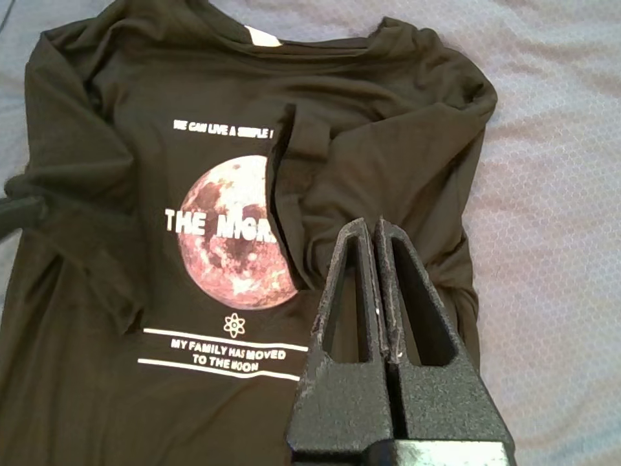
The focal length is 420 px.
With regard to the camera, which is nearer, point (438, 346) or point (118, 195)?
point (438, 346)

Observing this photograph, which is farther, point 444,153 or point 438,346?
point 444,153

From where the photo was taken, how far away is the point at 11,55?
1.340 feet

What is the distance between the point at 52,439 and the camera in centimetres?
38.0

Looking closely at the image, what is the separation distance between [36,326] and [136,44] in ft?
0.88

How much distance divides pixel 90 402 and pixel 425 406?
0.39 meters

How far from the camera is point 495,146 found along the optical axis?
37.0 centimetres

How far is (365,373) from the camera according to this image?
3.01 inches

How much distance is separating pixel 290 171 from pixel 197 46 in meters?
0.14

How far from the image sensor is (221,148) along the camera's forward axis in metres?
0.38

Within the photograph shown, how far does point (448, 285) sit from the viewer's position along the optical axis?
1.151 ft

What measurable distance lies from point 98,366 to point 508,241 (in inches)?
15.04

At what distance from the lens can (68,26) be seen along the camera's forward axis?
1.281 ft

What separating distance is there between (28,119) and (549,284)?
49.3 centimetres

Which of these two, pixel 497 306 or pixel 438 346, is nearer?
pixel 438 346

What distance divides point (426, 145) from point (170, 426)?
32.9cm

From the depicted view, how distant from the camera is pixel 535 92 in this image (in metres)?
0.37

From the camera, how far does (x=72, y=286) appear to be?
38.5 centimetres

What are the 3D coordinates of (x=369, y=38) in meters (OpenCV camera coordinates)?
(0.054, -0.178, 0.377)

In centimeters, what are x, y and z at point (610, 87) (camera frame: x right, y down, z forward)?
(27.8, -13.5, 36.5)

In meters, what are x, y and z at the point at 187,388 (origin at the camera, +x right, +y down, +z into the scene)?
(-0.107, 0.136, 0.370)
